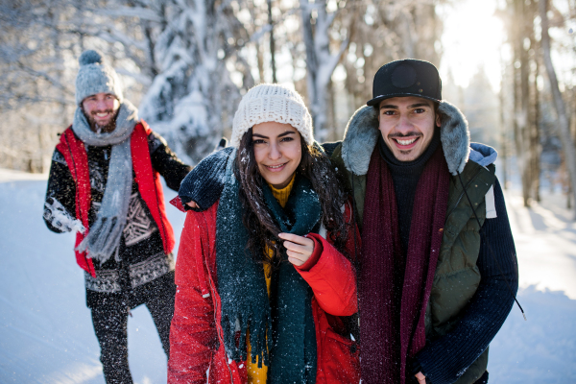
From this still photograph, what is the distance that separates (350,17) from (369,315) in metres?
9.95

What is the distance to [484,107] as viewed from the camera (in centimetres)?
3409

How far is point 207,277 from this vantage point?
1.58m

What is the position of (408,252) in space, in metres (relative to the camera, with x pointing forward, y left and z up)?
(1.64, -0.62, -0.31)

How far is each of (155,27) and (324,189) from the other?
9.09m

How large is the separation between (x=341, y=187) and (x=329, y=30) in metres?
10.0

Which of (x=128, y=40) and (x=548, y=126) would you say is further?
(x=548, y=126)

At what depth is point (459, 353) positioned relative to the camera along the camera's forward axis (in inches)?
58.7

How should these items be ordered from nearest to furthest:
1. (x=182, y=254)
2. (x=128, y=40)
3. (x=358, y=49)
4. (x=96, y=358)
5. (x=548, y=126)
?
(x=182, y=254) < (x=96, y=358) < (x=128, y=40) < (x=358, y=49) < (x=548, y=126)

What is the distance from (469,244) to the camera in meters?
1.53

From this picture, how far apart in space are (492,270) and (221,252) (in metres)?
1.32

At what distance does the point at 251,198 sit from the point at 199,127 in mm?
6262

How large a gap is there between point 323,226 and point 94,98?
72.3 inches

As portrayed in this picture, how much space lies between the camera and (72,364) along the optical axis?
9.61ft

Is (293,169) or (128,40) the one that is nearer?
(293,169)

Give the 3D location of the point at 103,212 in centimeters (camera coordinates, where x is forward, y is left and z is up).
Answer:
(215, 124, -14)

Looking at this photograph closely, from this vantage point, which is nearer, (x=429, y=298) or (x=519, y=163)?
(x=429, y=298)

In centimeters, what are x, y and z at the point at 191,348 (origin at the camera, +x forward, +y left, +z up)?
(151, 45, -73)

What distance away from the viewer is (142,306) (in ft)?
13.4

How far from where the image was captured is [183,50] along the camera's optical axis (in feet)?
25.6

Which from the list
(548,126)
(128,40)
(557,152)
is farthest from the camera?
(557,152)

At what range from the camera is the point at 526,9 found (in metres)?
10.1

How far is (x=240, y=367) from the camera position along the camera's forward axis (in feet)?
5.06
